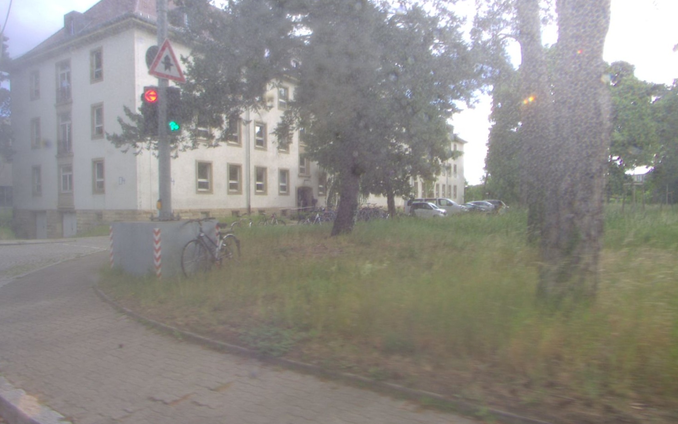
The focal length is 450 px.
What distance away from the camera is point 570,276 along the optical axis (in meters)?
4.20

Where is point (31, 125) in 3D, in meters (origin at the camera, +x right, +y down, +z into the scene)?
(-23.88, -6.45, 33.81)

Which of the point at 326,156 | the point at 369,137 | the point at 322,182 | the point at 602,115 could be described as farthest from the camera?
the point at 322,182

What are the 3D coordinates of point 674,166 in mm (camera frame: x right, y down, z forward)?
(25957, -3359, 35994)

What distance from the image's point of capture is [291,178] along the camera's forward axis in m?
39.4

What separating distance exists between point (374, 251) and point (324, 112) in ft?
14.0

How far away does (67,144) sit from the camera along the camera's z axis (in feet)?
105

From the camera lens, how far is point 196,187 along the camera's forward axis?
3043 centimetres

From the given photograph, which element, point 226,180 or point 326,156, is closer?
point 326,156

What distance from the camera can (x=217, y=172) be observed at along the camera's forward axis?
32.0m

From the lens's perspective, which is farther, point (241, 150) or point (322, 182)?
point (322, 182)

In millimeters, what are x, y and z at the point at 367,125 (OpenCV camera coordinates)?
(808, -2430, 13103)

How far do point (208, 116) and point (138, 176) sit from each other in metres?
15.9

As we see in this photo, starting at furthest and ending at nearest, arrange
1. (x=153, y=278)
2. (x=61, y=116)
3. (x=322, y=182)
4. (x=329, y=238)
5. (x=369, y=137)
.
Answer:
1. (x=322, y=182)
2. (x=61, y=116)
3. (x=329, y=238)
4. (x=369, y=137)
5. (x=153, y=278)

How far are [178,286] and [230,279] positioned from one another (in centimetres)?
77

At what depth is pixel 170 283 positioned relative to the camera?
6882 millimetres

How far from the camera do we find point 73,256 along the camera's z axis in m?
12.9

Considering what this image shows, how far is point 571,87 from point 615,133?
0.58 m

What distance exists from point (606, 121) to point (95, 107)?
31.5m

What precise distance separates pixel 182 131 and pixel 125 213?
21779 millimetres

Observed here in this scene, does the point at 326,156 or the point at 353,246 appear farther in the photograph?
the point at 326,156

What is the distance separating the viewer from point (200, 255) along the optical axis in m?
8.14

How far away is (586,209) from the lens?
4.29 meters
